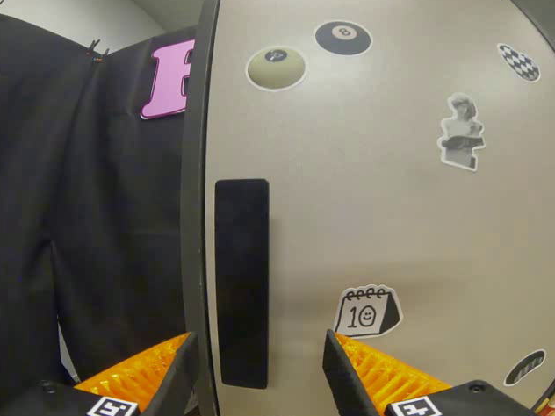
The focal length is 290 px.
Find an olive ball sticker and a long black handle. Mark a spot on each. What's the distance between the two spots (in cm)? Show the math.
Olive ball sticker: at (276, 67), depth: about 18.1 cm
Long black handle: at (242, 282), depth: about 15.4 cm
Difference in the image plane: about 16.8 cm
Depth difference = 18.1 - 15.4 = 2.7 cm
Straight-line distance = sqrt(difference in the image plane^2 + depth difference^2) = sqrt(16.8^2 + 2.7^2) = 17.0 cm
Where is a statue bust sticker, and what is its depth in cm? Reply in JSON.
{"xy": [462, 132], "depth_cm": 15.5}
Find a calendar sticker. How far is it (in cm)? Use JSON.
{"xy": [366, 312], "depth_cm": 17.3}
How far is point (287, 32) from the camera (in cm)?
17.8
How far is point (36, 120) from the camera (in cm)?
74.4
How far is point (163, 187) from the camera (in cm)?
76.3
